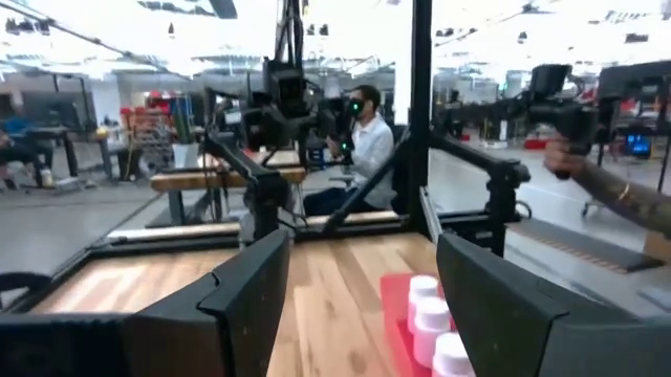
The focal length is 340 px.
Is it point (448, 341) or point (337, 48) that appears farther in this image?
point (337, 48)

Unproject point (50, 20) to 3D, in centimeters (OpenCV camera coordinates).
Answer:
(-362.9, -216.3, 425.4)

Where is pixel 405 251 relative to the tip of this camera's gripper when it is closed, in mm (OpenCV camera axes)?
(133, 110, 611)

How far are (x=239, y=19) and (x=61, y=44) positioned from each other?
230.3 cm

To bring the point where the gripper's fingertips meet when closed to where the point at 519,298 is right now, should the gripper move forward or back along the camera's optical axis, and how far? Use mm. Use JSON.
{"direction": "back", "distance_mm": 43}

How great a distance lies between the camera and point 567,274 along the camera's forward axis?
2490mm

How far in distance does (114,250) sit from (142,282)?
17.4 cm

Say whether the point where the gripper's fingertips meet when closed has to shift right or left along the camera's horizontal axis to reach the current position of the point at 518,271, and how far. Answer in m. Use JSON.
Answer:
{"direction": "right", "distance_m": 0.032}

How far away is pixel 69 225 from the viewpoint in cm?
366.2

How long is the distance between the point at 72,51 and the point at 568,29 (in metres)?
6.419

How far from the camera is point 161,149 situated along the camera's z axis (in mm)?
4470

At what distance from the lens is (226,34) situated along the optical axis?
4.510 metres

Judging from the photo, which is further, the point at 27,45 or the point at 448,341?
the point at 27,45

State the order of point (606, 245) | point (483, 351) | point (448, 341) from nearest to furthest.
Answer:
point (483, 351), point (448, 341), point (606, 245)

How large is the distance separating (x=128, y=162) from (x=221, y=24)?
7.336 feet

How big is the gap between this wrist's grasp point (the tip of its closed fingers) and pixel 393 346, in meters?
0.345

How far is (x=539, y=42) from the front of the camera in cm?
438.4

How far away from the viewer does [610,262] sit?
2.542 meters

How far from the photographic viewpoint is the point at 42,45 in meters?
4.304

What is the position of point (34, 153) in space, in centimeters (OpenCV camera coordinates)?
(-388.8, -48.4, 429.9)

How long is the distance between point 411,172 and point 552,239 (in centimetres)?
287.5

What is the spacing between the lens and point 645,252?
2.662 metres

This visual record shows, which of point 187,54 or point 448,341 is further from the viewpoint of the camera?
point 187,54

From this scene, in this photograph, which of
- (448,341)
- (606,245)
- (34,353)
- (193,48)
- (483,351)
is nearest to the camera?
(34,353)

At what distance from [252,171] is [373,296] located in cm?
38.9

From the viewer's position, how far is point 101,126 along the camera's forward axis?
452.8 centimetres

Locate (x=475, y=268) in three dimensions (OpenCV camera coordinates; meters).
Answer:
(0.034, 0.019, 0.083)
